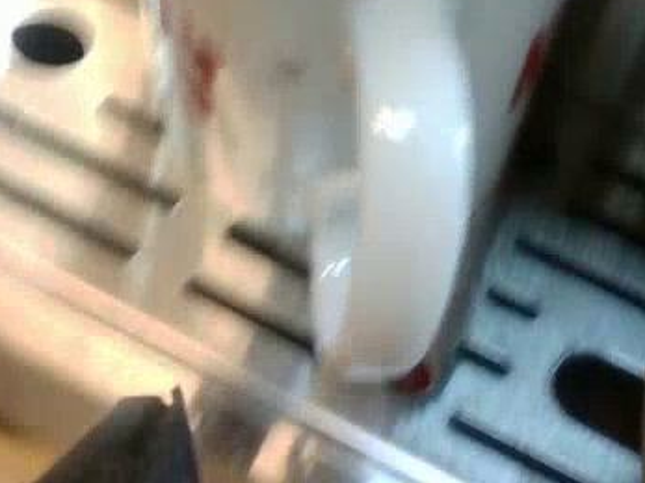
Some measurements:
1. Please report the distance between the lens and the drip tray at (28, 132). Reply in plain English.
The distance between the camera and the drip tray at (28, 132) comes out to 265 millimetres.
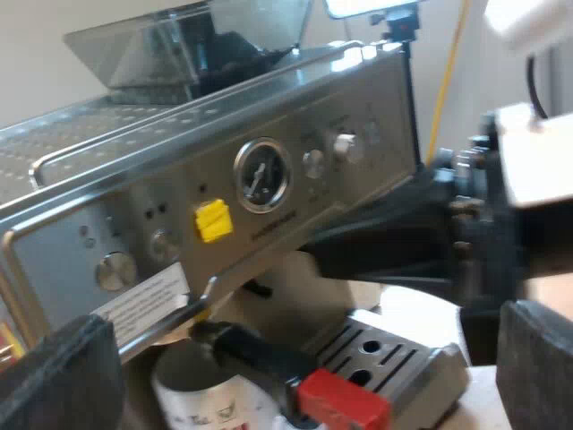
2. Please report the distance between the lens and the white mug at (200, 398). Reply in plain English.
The distance between the camera and the white mug at (200, 398) comes out to 367 millimetres.
